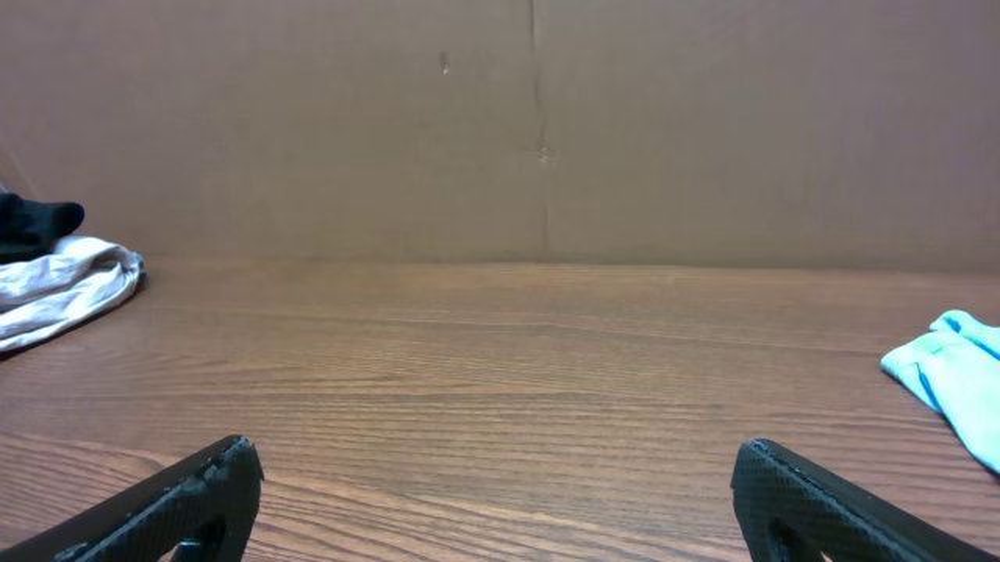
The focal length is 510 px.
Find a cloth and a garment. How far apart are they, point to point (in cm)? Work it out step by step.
Cloth: at (60, 288), depth ≈ 59.2 cm
Garment: at (36, 224), depth ≈ 59.6 cm
Gap in the image plane ≈ 8.2 cm
Depth gap = 59.6 - 59.2 = 0.4 cm
Straight-line distance = √(gap in the image plane² + depth gap²) = √(8.2² + 0.4²) = 8.2 cm
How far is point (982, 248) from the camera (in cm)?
53.3
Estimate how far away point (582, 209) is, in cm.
61.2
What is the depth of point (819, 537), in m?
0.072
